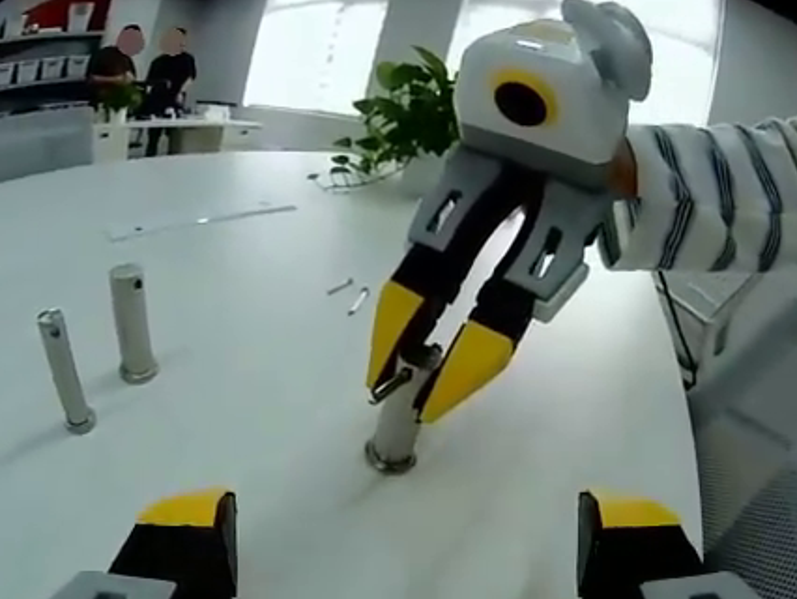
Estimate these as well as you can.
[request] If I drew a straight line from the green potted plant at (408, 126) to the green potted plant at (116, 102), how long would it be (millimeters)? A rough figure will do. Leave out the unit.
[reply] 2893
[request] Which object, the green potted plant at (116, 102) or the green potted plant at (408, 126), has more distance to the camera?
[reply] green potted plant at (116, 102)
